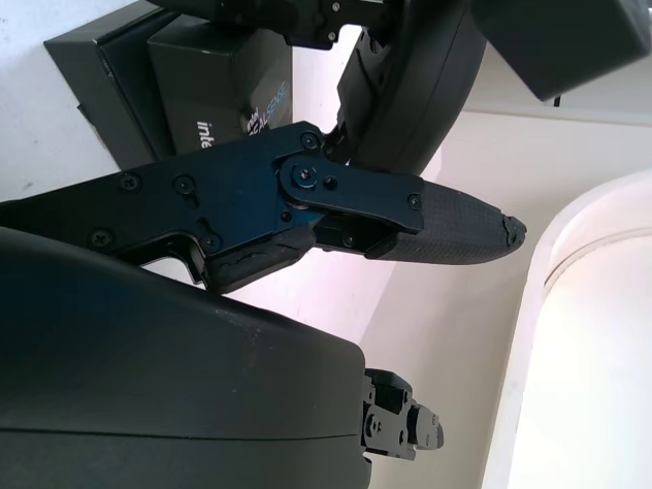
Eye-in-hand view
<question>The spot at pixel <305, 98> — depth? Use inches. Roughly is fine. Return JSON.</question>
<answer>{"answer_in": 16}</answer>
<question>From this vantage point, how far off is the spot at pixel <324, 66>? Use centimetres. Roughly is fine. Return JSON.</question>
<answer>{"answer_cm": 42}</answer>
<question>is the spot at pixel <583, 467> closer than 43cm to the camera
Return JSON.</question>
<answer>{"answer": false}</answer>
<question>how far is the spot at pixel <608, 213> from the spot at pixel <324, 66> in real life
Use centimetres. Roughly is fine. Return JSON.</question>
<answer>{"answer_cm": 77}</answer>
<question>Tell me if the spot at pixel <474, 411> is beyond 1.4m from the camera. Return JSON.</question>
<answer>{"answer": false}</answer>
